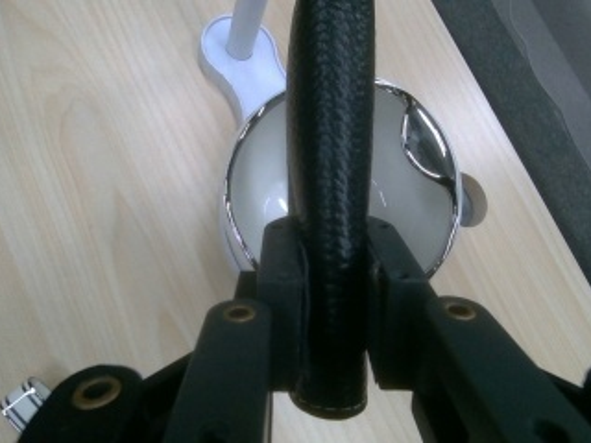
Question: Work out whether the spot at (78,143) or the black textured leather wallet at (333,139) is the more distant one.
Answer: The spot at (78,143).

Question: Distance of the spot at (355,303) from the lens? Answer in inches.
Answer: 3.7 in.

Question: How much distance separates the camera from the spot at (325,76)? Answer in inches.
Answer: 3.6 in.

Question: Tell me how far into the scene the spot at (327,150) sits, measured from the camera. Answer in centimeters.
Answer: 9.2 cm.

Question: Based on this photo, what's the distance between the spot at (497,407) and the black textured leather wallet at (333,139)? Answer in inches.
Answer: 2.4 in.

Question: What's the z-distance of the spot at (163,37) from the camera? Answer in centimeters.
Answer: 30.2 cm.

